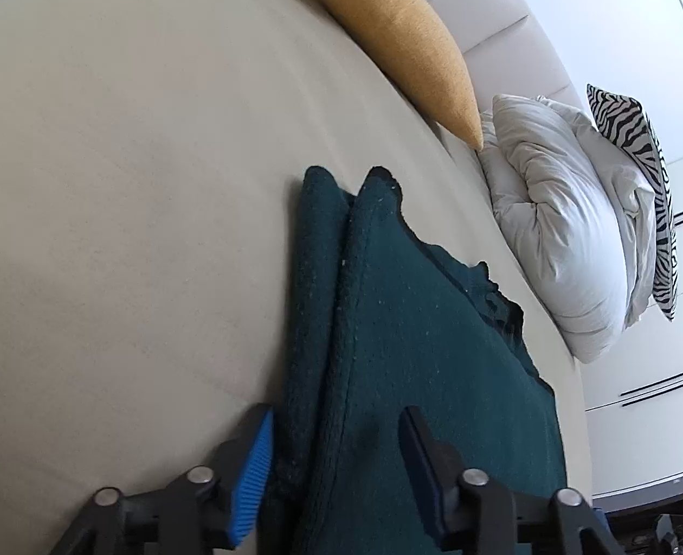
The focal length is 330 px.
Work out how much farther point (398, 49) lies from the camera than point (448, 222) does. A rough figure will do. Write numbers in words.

five centimetres

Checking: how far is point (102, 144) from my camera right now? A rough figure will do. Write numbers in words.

ten centimetres

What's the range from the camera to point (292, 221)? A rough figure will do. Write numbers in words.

sixteen centimetres

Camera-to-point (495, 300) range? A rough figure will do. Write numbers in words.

thirty-three centimetres

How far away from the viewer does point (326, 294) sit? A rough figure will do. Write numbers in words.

fifteen centimetres

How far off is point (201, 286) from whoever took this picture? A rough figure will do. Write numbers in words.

eleven centimetres

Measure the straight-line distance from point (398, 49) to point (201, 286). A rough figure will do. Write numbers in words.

forty-six centimetres

